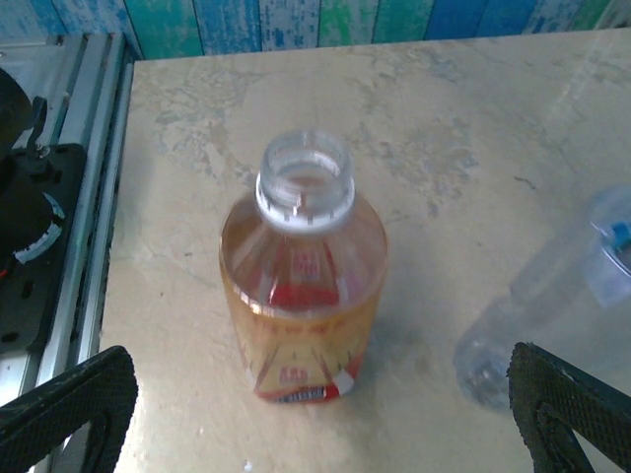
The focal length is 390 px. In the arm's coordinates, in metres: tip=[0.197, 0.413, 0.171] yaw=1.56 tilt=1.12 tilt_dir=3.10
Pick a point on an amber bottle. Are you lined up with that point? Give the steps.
Amber bottle: at (304, 296)
Spot straight below the gripper: (304, 454)
Gap right in the picture ≈ -0.005 m
Gap up in the picture ≈ 0.029 m
Picture right, in the arm's axes = (cos(yaw), sin(yaw)) = (cos(1.56), sin(1.56)) = (0.011, 1.000)
Picture up, in the arm's axes = (-sin(yaw), cos(yaw)) = (-1.000, 0.011)
Move = gap right × picture right + gap up × picture up = -0.005 × (0.011, 1.000) + 0.029 × (-1.000, 0.011) = (-0.029, -0.005) m
Goal = tip + move = (0.197, 0.413) + (-0.029, -0.005) = (0.168, 0.408) m
Distance to move = √((-0.029)² + (-0.005)²) = 0.029 m
Lined up (within 0.02 m)? 0.029 ≥ 0.02, so no
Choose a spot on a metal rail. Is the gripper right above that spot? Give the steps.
Metal rail: at (94, 197)
Spot straight below the gripper: (304, 454)
Gap right in the picture ≈ -0.190 m
Gap up in the picture ≈ 0.195 m
Picture right, in the arm's axes = (cos(yaw), sin(yaw)) = (cos(1.56), sin(1.56)) = (0.011, 1.000)
Picture up, in the arm's axes = (-sin(yaw), cos(yaw)) = (-1.000, 0.011)
Move = gap right × picture right + gap up × picture up = -0.190 × (0.011, 1.000) + 0.195 × (-1.000, 0.011) = (-0.197, -0.188) m
Goal = tip + move = (0.197, 0.413) + (-0.197, -0.188) = (0.000, 0.225) m
Distance to move = √((-0.197)² + (-0.188)²) = 0.272 m
Lined up (within 0.02 m)? 0.272 ≥ 0.02, so no
